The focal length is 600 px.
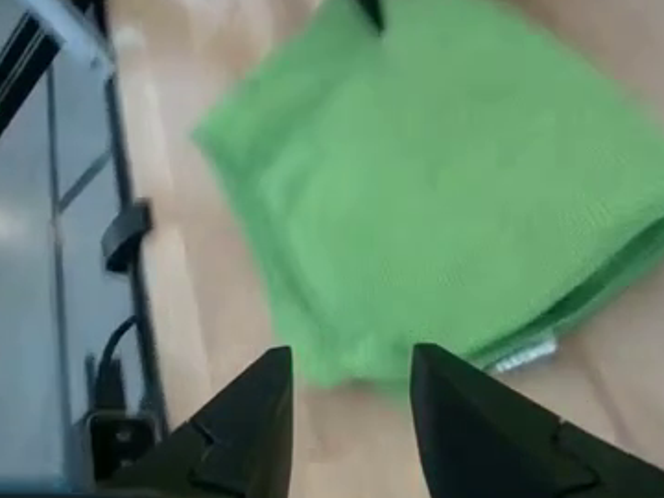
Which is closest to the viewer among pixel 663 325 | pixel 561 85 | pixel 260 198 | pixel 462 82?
pixel 663 325

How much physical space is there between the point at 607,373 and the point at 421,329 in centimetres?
6.6

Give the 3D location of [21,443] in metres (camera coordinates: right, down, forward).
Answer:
(-1.235, 0.773, 2.253)

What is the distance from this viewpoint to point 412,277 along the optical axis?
24.5cm

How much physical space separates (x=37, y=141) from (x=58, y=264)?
0.78 metres

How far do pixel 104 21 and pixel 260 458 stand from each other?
548 millimetres

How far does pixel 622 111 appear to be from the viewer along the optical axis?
20.9 centimetres

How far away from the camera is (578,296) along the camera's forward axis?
0.20 meters

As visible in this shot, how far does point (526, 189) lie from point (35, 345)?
2526 mm

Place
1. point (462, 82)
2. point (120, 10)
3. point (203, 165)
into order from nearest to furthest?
1. point (462, 82)
2. point (203, 165)
3. point (120, 10)

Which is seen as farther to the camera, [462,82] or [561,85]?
[462,82]

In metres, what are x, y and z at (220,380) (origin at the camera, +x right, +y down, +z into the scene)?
(-0.062, 0.073, 0.323)

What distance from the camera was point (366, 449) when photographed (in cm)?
25.4

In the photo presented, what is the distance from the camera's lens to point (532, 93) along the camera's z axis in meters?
0.23

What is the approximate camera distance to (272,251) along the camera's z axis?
0.32 m

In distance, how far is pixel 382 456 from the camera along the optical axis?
0.25 m

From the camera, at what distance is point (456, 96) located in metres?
0.25

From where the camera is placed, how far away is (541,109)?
0.733 feet

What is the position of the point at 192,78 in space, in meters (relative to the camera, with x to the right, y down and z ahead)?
(-0.096, -0.117, 0.406)

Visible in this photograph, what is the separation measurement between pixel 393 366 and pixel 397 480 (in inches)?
1.84

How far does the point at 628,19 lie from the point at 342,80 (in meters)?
0.13

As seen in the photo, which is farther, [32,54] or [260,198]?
[32,54]
